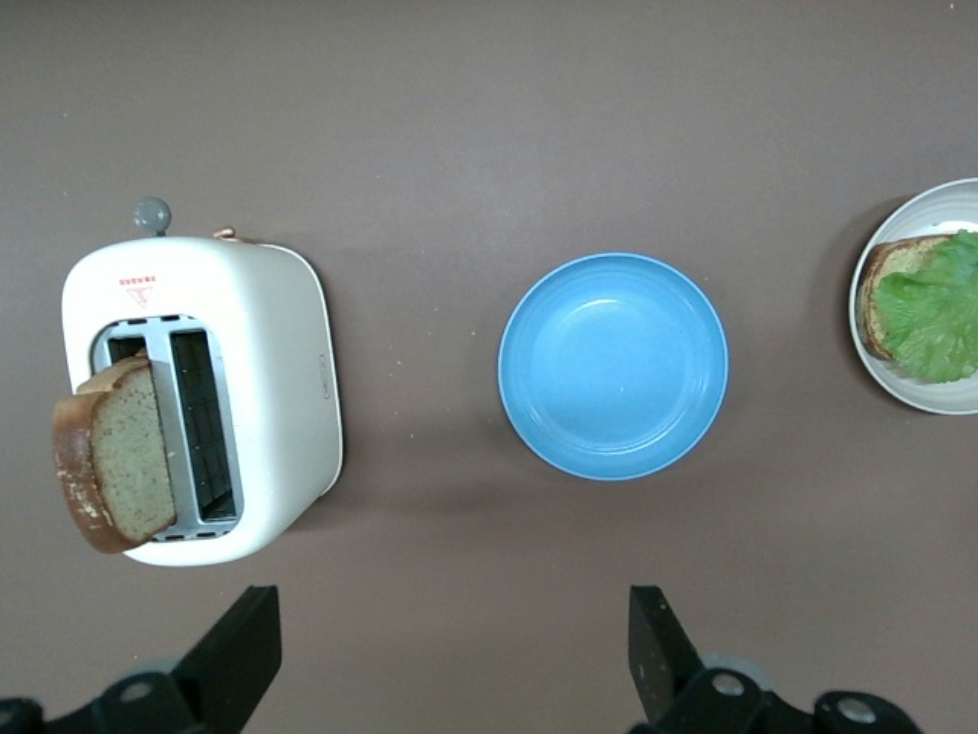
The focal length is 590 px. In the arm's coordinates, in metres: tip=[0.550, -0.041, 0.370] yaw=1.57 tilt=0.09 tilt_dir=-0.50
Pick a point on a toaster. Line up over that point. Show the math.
Toaster: pixel (229, 398)
Spot straight below the gripper: (499, 378)
Gap right in the picture ≈ -0.169 m
Gap up in the picture ≈ 0.013 m, ignoring height (the point only appears below the landing spot because of the viewpoint)
Picture right, in the arm's axes = (cos(yaw), sin(yaw)) = (cos(1.57), sin(1.57)) = (0.001, 1.000)
Picture up, in the arm's axes = (-sin(yaw), cos(yaw)) = (-1.000, 0.001)
Move = gap right × picture right + gap up × picture up = -0.169 × (0.001, 1.000) + 0.013 × (-1.000, 0.001) = (-0.013, -0.169) m
Goal = tip + move = (0.550, -0.041) + (-0.013, -0.169) = (0.537, -0.210) m
Distance to move = √((-0.013)² + (-0.169)²) = 0.169 m
Lined up before the move (within 0.02 m)? 0.169 ≥ 0.02, so no
